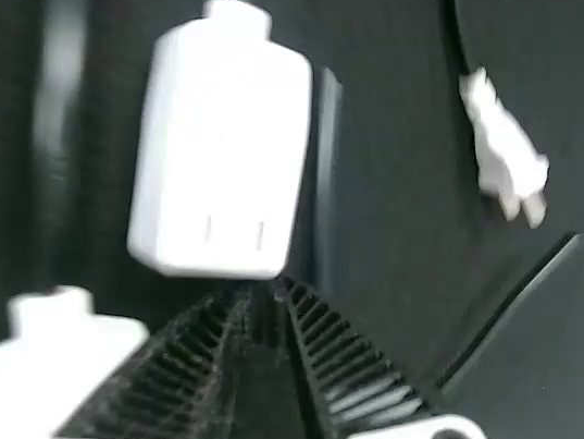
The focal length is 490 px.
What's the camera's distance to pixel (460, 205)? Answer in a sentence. The depth of pixel (460, 205) is 0.182 m.
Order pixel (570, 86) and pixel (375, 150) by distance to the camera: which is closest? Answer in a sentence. Of the two, pixel (570, 86) and pixel (375, 150), the one nearest the camera is pixel (375, 150).
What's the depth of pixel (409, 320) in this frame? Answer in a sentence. The camera depth at pixel (409, 320) is 0.174 m.
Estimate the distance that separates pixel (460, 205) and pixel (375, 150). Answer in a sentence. The Euclidean distance from pixel (460, 205) to pixel (375, 150) measures 0.050 m.
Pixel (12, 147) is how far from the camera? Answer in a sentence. Along the camera's viewing axis, pixel (12, 147) is 0.095 m out.
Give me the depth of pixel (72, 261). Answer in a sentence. The z-distance from the camera to pixel (72, 261) is 0.103 m.
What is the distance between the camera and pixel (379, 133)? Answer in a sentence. From where the picture was taken, pixel (379, 133) is about 0.152 m away.
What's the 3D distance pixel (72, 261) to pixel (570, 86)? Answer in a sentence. distance from pixel (72, 261) to pixel (570, 86) is roughly 0.213 m
